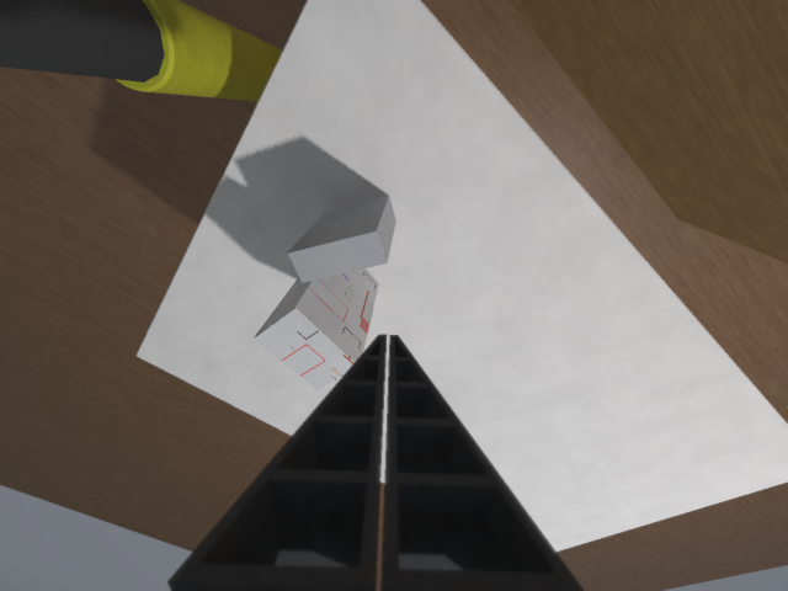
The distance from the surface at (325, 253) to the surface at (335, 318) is 6.7 centimeters.
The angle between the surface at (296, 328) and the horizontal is 0°.
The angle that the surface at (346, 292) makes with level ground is 90°.
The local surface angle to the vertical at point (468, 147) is 90°.
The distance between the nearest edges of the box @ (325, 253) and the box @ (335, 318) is 0.5 centimeters.
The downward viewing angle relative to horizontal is 59°.
